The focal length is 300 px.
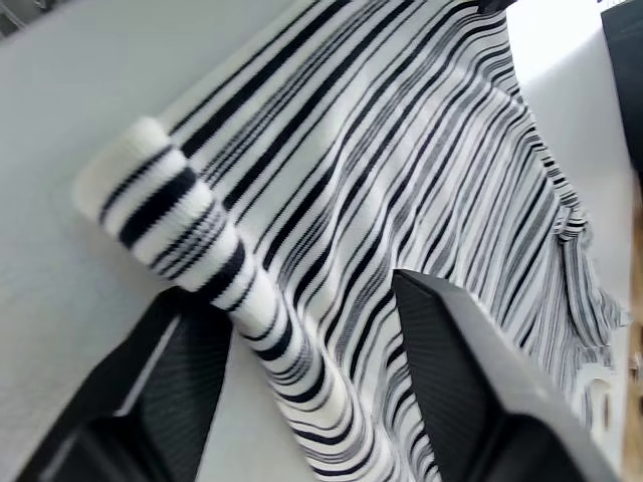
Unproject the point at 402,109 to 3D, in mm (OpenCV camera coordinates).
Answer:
(38, -69, 141)

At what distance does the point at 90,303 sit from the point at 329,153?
0.085 meters

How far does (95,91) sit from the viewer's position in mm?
80

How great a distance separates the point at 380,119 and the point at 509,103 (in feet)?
0.436

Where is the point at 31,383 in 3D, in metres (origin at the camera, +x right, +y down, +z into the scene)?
(-0.068, 0.029, 0.070)

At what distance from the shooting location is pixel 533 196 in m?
0.232

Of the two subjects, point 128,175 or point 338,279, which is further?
point 338,279

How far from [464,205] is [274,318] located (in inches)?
5.80

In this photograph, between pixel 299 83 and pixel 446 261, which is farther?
pixel 446 261

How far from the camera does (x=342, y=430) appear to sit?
0.116m

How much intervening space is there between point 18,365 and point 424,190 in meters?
0.160

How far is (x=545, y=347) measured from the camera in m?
0.241

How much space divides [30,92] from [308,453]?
0.136 m

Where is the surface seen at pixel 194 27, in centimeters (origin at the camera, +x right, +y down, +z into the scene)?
(-3.8, -6.9, 9.1)

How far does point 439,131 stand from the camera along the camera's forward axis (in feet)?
0.529

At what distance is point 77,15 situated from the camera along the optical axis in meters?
0.080

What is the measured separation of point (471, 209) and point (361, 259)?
0.333 ft

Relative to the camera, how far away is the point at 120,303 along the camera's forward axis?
0.076 metres

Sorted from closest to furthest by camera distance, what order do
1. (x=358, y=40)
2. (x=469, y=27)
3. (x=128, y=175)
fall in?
(x=128, y=175) < (x=358, y=40) < (x=469, y=27)

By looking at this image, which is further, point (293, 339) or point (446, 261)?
point (446, 261)

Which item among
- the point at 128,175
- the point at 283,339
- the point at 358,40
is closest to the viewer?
the point at 128,175

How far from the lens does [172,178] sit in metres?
0.062

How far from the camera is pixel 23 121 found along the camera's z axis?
2.83 inches
